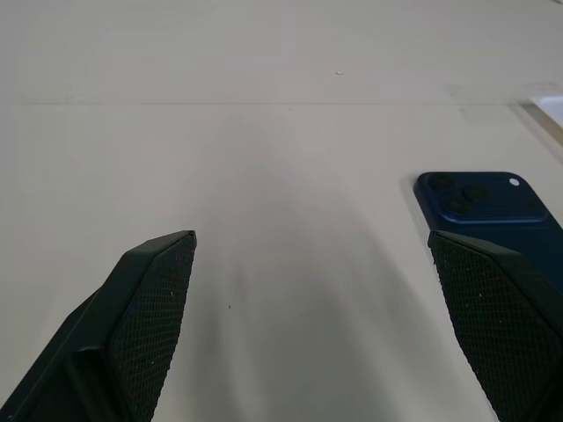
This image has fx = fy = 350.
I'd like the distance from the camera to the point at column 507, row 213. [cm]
About 20.0 centimetres
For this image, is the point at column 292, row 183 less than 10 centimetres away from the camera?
Nope
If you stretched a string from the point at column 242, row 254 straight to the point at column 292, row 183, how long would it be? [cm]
About 5.9 centimetres
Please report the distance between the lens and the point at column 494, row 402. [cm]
About 7.1 centimetres
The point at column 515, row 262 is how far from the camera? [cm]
About 7.2 centimetres
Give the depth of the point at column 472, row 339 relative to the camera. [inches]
About 3.1 inches
